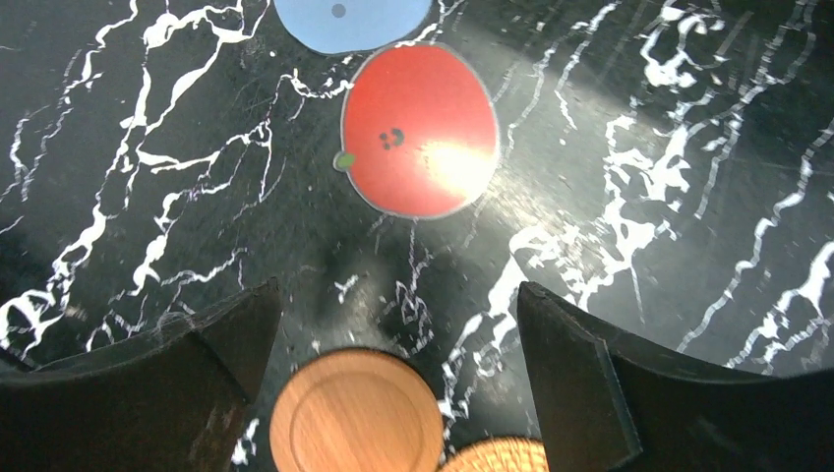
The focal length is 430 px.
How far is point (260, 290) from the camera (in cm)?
13.3
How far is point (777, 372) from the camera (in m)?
0.224
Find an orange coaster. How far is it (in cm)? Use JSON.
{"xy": [357, 422], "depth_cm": 22.1}
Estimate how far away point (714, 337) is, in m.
0.223
